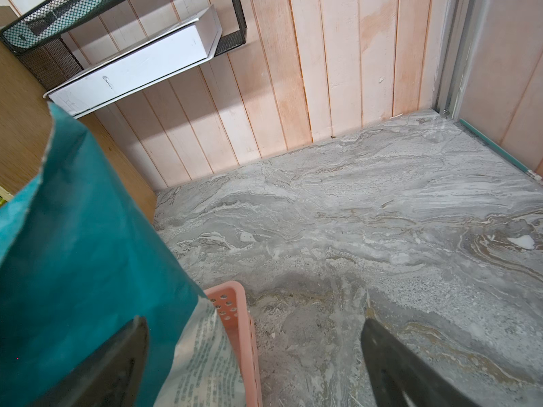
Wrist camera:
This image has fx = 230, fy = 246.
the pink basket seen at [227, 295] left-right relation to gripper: Left
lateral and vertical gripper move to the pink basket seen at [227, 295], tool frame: Left 3.5 centimeters; down 13.3 centimeters
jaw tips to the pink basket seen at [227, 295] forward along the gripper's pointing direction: 13.7 centimeters
